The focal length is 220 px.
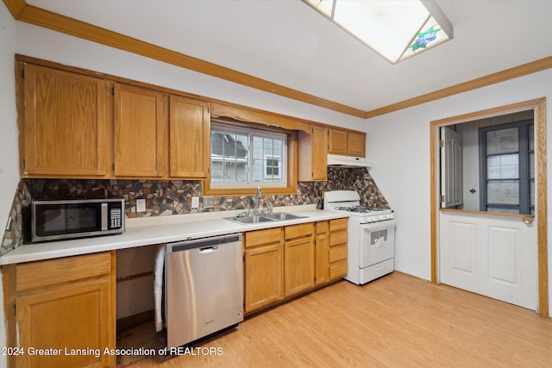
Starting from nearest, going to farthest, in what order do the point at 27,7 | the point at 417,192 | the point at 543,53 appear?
the point at 27,7
the point at 543,53
the point at 417,192

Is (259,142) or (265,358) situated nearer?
(265,358)

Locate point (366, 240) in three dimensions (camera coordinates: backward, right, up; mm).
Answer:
(-2912, 1175, -742)

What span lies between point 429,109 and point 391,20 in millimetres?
1964

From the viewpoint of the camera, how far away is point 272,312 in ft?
7.62

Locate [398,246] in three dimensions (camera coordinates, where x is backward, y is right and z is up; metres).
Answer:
(-3.34, 1.84, -0.94)

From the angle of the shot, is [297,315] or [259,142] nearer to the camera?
[297,315]

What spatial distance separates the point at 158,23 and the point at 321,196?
9.31 ft

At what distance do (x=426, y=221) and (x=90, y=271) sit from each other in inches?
143

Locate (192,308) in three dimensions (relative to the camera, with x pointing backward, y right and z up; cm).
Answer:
(-180, -67, -101)

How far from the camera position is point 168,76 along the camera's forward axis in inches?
80.7

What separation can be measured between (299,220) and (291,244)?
0.28 metres

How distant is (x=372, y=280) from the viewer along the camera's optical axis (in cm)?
304

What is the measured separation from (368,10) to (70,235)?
255 centimetres

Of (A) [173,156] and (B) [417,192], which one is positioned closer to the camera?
(A) [173,156]

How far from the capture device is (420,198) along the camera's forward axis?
10.2 ft

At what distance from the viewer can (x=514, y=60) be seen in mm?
2191

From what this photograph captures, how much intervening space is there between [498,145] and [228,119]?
3.89m

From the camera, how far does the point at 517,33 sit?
1785mm

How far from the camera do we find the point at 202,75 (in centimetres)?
223

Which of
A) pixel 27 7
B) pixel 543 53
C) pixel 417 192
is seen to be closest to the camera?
pixel 27 7

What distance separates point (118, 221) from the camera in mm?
1752

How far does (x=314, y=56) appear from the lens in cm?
210
